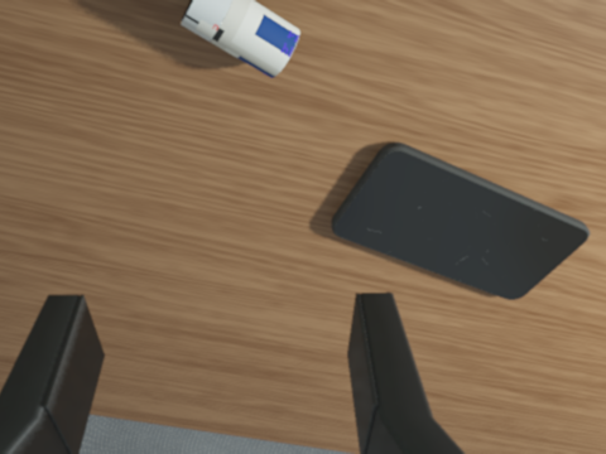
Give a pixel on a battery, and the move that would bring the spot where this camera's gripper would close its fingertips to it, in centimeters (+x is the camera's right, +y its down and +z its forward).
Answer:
[244, 32], offset (-1.0, -10.7, 13.6)

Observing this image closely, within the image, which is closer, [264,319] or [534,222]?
[534,222]

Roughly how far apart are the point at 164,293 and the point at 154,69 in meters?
0.170

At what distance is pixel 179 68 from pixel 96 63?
0.043 m

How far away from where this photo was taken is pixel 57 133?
0.303 meters

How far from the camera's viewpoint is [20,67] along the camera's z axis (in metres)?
0.277

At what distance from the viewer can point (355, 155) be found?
12.65 inches

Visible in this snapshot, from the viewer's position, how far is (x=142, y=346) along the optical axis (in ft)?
1.402

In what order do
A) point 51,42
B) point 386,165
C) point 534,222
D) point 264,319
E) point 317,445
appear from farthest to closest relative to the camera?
1. point 317,445
2. point 264,319
3. point 534,222
4. point 386,165
5. point 51,42

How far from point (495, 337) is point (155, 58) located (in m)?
0.320

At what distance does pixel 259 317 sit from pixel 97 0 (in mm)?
241

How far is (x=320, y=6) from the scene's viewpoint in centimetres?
26.6

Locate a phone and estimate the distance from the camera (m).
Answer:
(456, 223), 0.347 m

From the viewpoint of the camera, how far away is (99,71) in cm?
28.1

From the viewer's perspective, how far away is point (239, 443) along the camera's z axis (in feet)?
6.993

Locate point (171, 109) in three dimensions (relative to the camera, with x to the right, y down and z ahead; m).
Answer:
(-0.072, -0.064, 0.297)

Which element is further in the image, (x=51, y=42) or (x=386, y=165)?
(x=386, y=165)

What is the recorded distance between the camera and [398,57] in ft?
0.933

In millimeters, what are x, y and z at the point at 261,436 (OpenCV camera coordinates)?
(-39, 199, 520)
